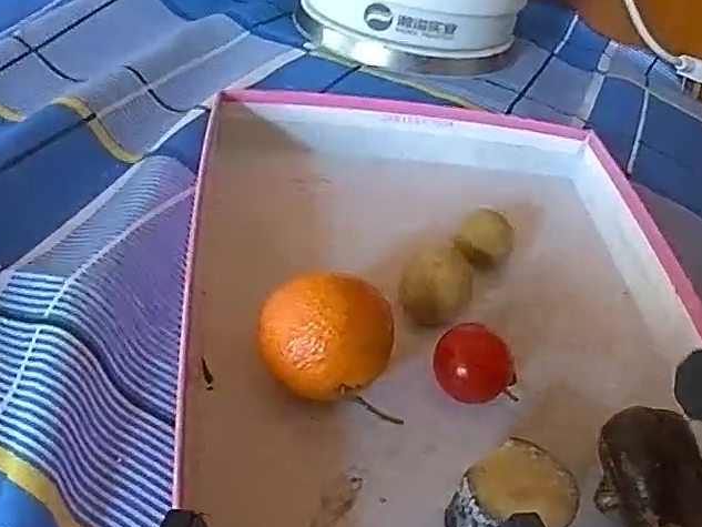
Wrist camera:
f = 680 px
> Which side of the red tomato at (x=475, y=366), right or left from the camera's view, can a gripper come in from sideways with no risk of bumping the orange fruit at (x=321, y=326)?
right
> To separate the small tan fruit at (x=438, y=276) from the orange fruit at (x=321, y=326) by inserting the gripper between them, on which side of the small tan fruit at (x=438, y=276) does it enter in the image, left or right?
left
